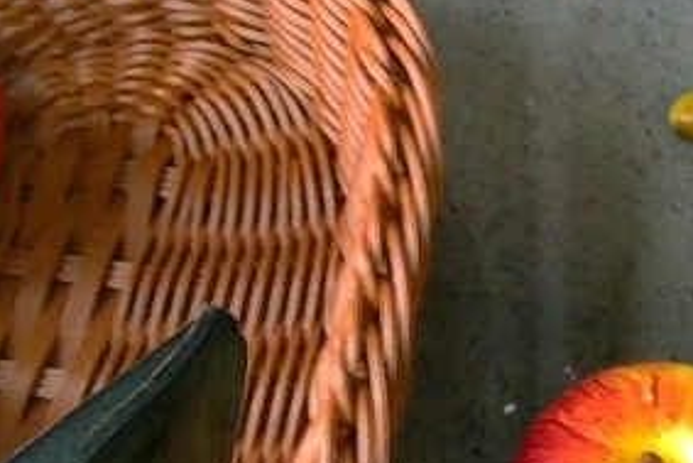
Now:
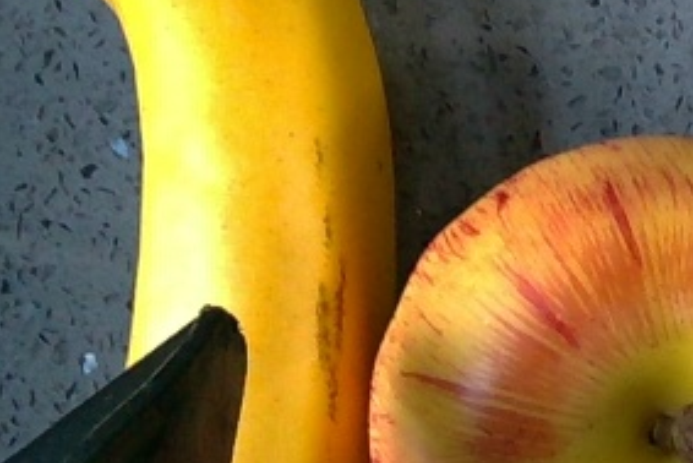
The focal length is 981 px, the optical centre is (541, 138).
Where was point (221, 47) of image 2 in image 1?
out of view
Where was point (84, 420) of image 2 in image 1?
on the gripper
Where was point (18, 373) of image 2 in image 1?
out of view
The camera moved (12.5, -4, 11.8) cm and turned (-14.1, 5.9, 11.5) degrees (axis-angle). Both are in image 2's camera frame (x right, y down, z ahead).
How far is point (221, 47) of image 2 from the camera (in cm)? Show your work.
In image 1: out of view, so can't triangulate
Depth ≈ 14.3 cm
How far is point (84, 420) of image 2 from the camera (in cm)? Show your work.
In image 1: it moves with the camera, so can't triangulate
Depth ≈ 8.1 cm
